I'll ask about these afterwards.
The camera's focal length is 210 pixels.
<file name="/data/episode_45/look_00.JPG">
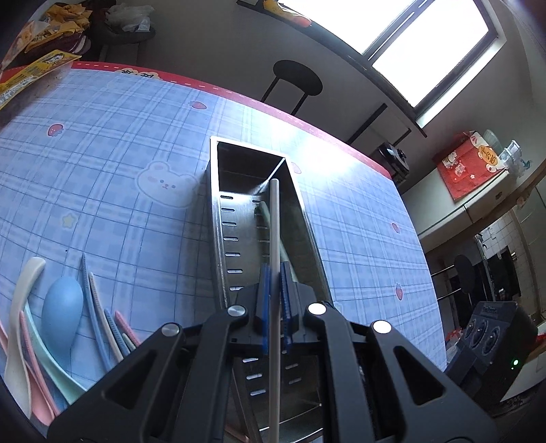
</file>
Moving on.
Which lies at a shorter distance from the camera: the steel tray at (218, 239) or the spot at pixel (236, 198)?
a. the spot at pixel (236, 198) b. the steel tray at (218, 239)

b.

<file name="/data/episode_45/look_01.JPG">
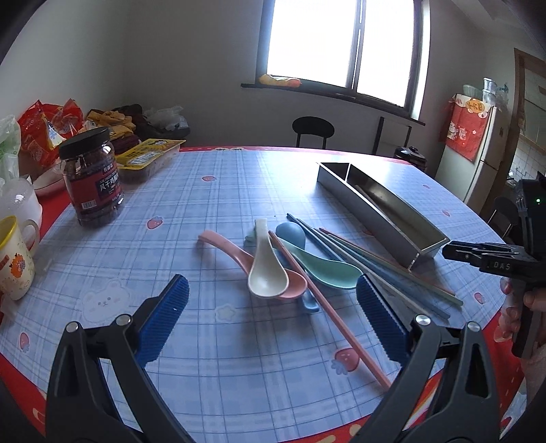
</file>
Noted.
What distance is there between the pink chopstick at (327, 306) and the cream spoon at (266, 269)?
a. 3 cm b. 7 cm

b.

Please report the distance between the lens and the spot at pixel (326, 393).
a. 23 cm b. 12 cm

b.

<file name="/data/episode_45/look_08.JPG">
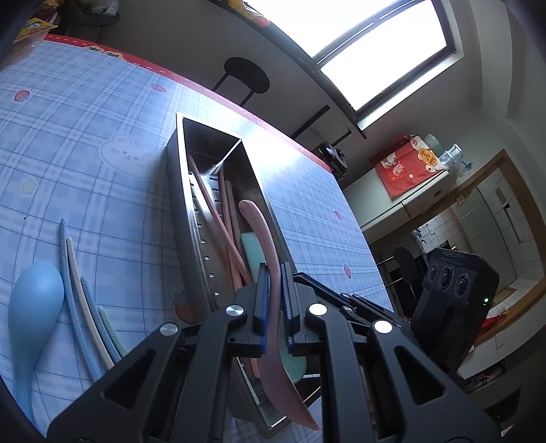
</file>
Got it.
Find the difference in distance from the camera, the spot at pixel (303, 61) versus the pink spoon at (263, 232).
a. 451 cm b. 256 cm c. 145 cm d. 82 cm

d.

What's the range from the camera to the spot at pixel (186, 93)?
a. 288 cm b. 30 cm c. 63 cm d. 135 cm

b.

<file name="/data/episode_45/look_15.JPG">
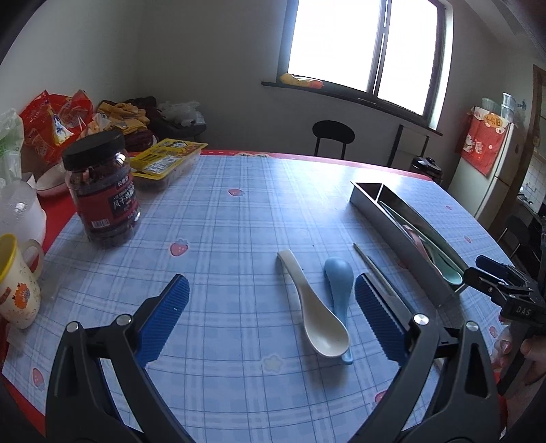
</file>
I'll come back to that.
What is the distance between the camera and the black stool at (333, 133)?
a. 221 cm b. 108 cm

b.

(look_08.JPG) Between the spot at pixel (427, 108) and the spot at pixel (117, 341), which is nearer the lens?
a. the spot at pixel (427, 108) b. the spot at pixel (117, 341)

b.

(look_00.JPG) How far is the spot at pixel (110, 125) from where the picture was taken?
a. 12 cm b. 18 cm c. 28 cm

b.

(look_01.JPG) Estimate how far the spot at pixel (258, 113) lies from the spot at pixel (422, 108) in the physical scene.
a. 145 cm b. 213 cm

a.

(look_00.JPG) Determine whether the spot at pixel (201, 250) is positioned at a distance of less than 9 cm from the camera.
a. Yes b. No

b.

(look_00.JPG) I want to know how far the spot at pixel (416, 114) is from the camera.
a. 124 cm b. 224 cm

a.

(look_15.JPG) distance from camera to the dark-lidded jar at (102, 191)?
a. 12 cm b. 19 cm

b.

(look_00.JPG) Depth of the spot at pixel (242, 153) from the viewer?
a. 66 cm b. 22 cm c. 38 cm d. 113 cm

b.

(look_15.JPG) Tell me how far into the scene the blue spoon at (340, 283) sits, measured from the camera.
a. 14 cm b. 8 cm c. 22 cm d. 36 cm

c.

